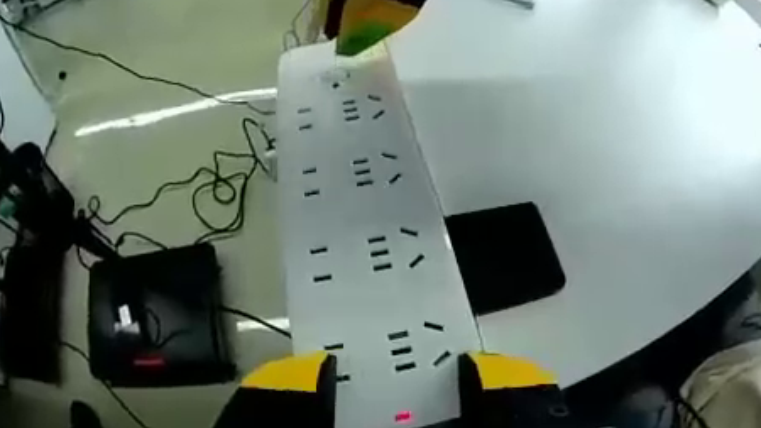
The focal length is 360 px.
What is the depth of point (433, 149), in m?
0.197
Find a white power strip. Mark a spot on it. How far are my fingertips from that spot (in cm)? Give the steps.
Where the fingertips would meet: pixel (384, 327), depth ≈ 12.4 cm
White power strip: pixel (376, 290), depth ≈ 13.9 cm
Forward = object depth - fingertip depth = 13.9 - 12.4 = 1.5 cm
Right of the fingertips ≈ -0.4 cm
Down from the fingertips ≈ -1.0 cm
Total distance = √(forward² + right² + down²) = √(1.5² + (-0.4)² + (-1.0)²) = 1.8 cm
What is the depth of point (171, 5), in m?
1.660
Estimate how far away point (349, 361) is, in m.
0.124
